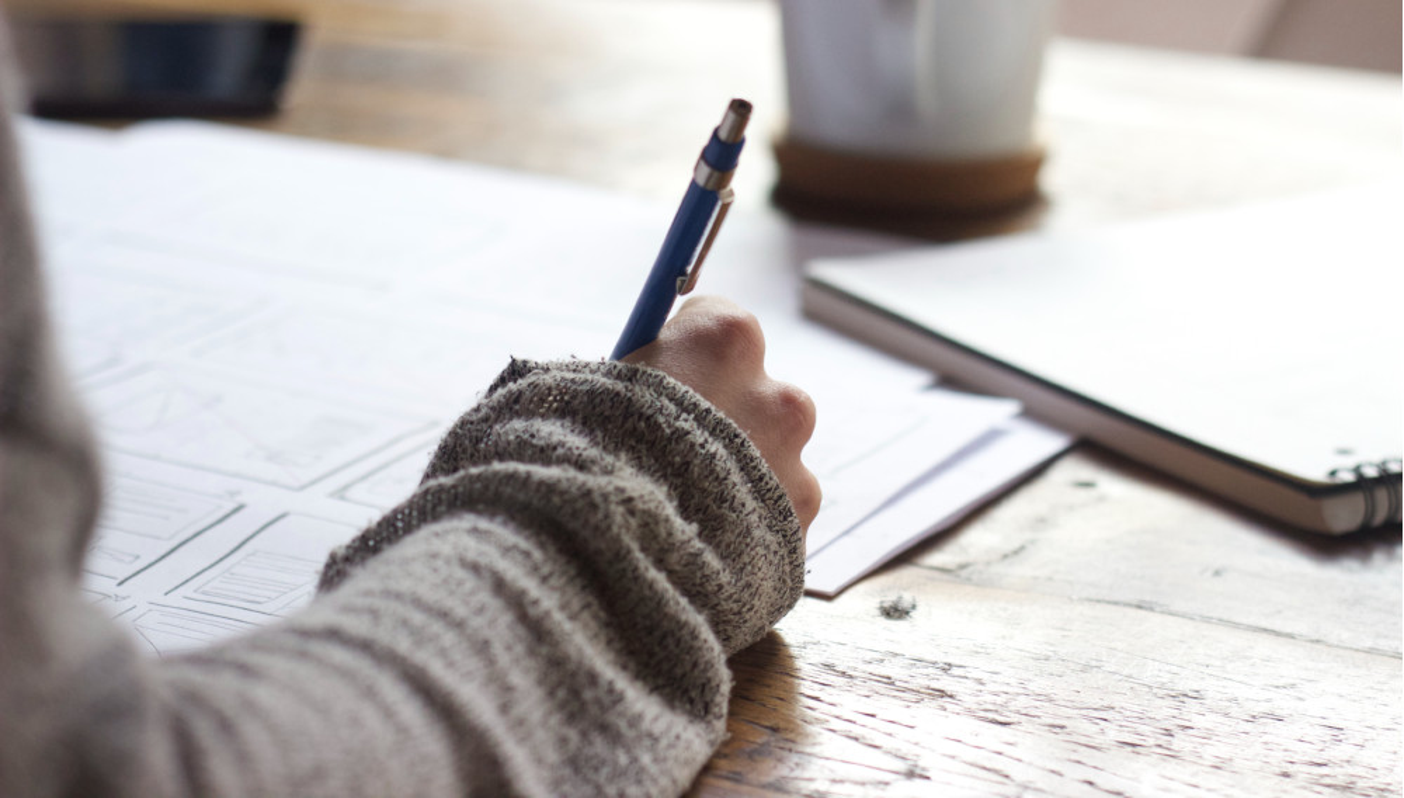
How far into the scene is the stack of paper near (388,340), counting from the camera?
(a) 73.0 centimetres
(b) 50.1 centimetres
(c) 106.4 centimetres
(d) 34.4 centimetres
a
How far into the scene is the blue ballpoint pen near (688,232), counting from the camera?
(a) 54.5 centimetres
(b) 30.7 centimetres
a
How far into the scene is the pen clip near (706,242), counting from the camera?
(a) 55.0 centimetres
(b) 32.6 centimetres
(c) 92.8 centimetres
a
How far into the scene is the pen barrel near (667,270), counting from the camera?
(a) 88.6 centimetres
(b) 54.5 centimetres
b
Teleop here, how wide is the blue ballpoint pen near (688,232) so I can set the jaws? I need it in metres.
0.012 metres
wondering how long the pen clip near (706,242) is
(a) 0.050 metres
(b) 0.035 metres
b
